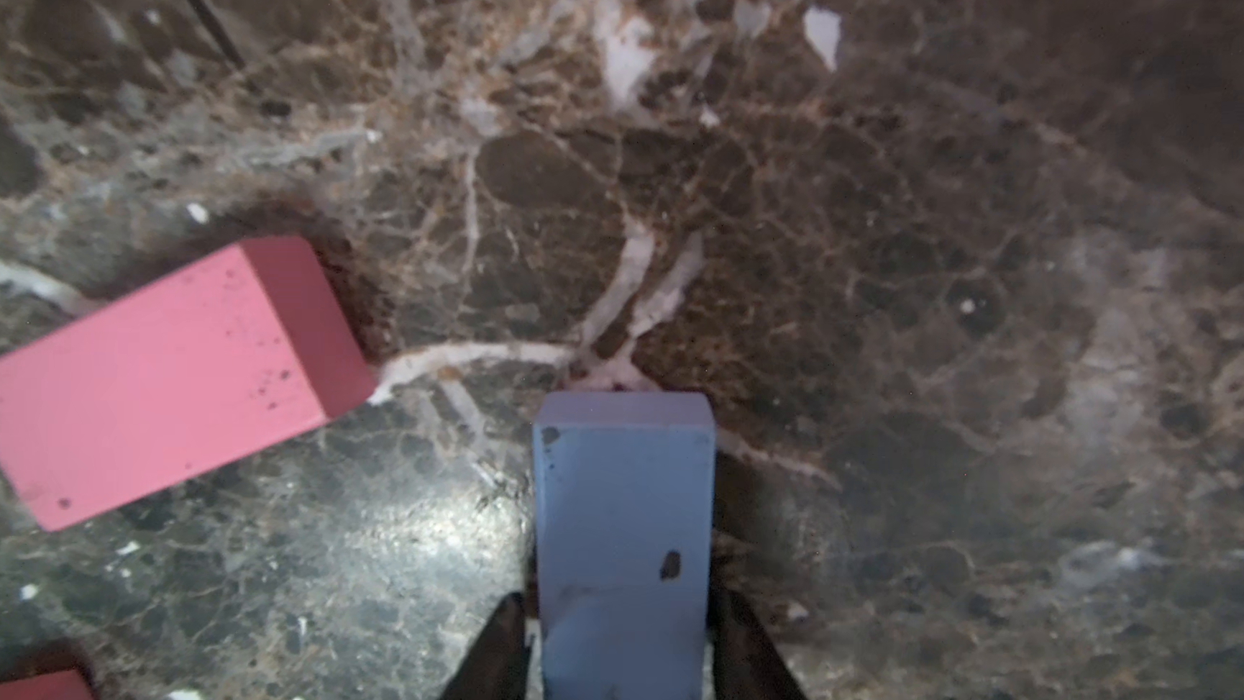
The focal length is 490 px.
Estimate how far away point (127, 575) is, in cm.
10.4
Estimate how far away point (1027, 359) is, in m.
0.082
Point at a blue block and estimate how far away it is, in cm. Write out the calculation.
Location: (620, 447)
Edge pixels: (538, 574), (708, 574)
Size in pixels = 708 - 538 = 170 px
True size ≈ 2.8 cm
Distance from the camera = focal length · true size / size in pixels = 490 · 2.8 / 170 = 8.1 cm
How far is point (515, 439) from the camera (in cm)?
9.1
